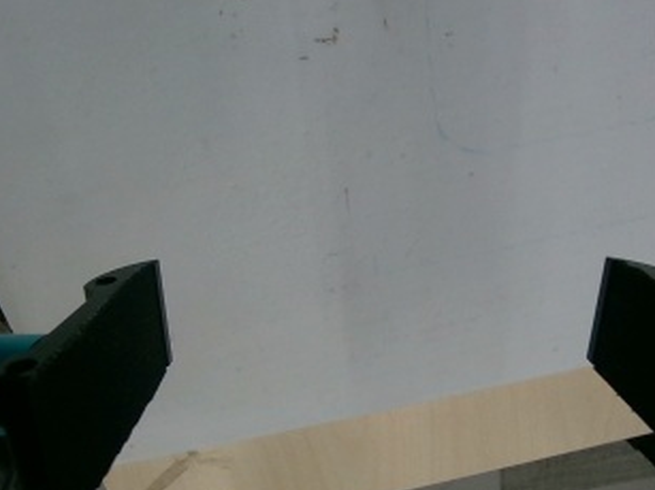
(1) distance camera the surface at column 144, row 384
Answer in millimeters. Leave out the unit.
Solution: 86
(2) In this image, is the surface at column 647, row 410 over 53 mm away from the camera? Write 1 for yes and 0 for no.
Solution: 1
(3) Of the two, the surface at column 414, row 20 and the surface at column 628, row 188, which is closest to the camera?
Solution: surface at column 414, row 20
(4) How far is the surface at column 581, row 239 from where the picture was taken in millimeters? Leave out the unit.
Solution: 347
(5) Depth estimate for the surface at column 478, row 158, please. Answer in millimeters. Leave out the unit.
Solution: 314
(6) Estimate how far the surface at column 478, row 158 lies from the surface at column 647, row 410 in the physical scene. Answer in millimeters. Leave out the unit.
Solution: 243
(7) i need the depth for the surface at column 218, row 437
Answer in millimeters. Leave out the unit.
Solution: 368
